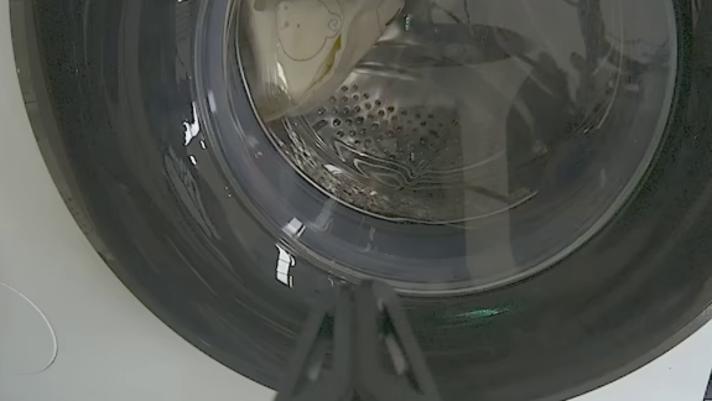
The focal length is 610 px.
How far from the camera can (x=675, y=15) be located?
31.9cm

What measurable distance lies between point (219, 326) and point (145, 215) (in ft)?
0.291

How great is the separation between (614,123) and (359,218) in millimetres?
185

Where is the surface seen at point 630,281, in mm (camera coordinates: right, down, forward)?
(168, 50, 362)

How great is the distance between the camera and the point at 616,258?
364 millimetres

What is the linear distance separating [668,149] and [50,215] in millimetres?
413

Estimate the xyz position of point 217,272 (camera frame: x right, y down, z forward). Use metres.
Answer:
(-0.089, 0.048, 0.391)

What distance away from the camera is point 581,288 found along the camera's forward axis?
374 millimetres

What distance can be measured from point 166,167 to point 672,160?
0.979 feet

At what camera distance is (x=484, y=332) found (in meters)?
0.392

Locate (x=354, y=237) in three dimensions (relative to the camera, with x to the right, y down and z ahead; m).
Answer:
(0.000, 0.028, 0.434)

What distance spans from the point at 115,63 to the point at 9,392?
367mm

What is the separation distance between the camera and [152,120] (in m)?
0.354

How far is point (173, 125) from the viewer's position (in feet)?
1.197

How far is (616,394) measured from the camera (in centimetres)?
44.3

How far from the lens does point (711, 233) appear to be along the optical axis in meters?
0.335

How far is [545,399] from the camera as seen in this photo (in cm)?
39.2

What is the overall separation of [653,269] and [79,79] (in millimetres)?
351
